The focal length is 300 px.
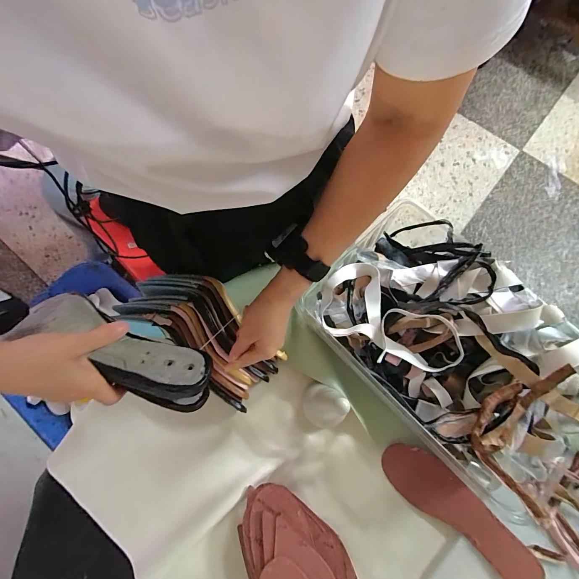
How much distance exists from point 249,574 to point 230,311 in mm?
353

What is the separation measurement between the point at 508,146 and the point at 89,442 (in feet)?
6.289

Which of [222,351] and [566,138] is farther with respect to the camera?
[566,138]

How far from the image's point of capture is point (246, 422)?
18.05 inches

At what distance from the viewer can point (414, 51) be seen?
191mm

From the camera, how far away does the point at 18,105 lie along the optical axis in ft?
0.477

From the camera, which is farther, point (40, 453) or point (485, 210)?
point (485, 210)

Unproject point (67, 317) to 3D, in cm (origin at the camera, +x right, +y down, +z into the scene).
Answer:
(-22.8, 2.9, 30.8)

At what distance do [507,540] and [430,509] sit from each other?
101 millimetres

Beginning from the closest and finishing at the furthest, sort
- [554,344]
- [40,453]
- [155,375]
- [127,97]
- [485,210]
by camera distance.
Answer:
1. [127,97]
2. [155,375]
3. [554,344]
4. [40,453]
5. [485,210]

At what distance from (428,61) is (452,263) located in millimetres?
319

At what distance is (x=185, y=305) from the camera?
1.415 feet

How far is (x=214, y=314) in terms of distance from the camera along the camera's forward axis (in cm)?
45.0

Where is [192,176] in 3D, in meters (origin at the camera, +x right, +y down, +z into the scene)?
(-0.066, -0.077, 0.203)

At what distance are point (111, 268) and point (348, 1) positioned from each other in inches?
46.76

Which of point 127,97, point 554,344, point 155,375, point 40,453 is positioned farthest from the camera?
point 40,453

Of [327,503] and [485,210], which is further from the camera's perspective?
[485,210]

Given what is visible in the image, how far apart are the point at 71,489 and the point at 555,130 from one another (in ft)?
7.193

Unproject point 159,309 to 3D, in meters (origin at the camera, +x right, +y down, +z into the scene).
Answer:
(-0.182, 0.027, 0.418)

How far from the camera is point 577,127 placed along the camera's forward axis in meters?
1.480

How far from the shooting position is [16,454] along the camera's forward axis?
2.611 feet

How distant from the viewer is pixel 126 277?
1118 mm

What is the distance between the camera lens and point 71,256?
125.6 cm
